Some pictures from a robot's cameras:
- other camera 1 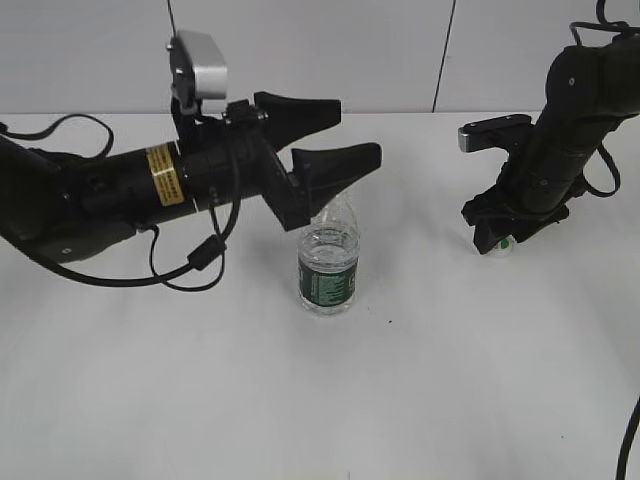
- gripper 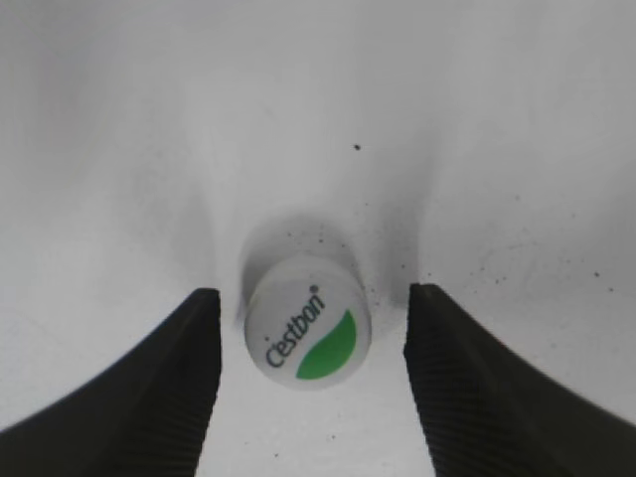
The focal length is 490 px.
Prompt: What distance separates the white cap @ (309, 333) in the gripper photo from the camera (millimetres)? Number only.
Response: 112

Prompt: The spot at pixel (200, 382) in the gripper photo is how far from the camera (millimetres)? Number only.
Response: 102

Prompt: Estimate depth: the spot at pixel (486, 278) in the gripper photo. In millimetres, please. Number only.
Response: 118

